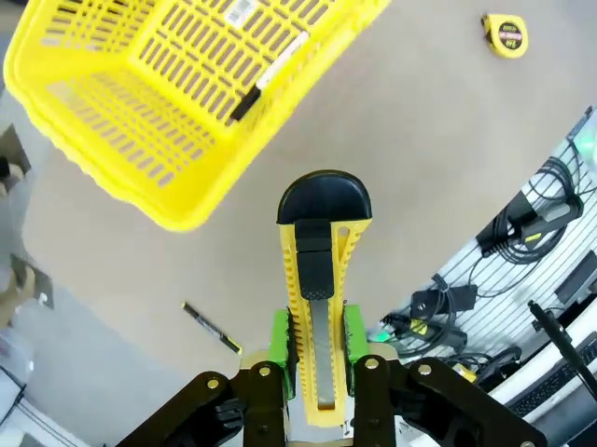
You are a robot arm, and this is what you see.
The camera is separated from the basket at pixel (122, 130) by 28.6 cm.
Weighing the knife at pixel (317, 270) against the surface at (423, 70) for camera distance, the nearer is the knife at pixel (317, 270).
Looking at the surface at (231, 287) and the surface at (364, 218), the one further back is the surface at (231, 287).
